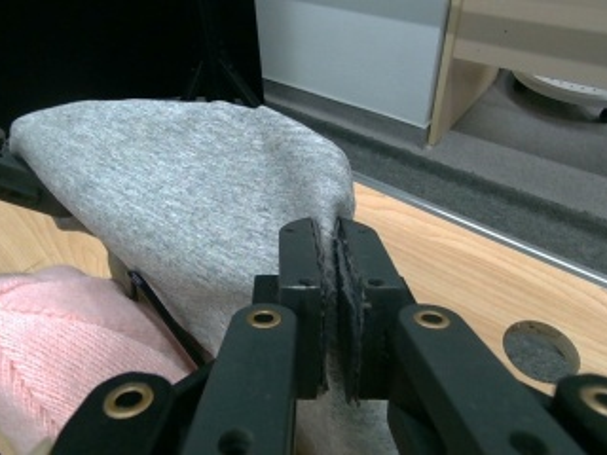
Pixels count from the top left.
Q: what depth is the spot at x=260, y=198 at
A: 13.3cm
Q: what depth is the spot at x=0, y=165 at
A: 17.3cm
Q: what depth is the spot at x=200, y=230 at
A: 12.6cm
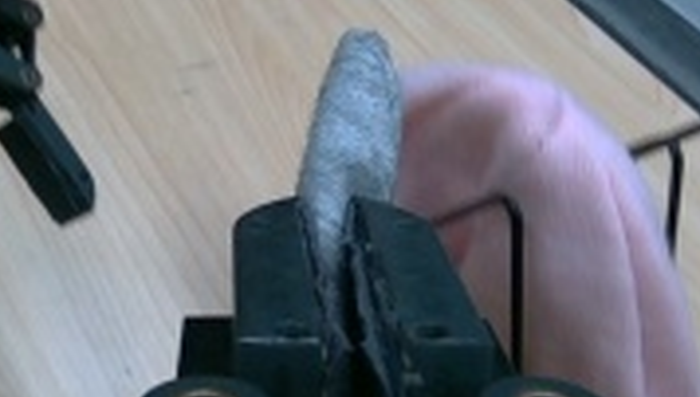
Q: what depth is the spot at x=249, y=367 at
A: 7.9cm
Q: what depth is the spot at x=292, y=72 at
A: 52.9cm
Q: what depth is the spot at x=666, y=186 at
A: 52.6cm
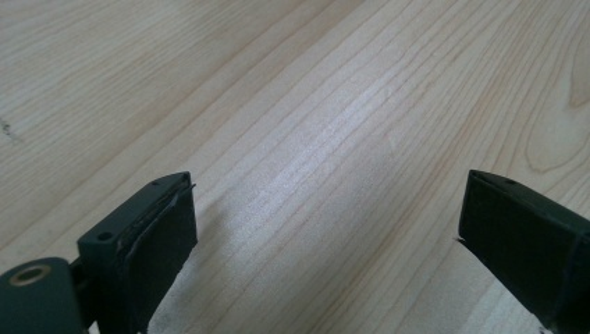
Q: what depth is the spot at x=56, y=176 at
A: 11.7cm
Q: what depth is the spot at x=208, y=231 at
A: 11.3cm
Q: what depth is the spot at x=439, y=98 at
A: 13.7cm
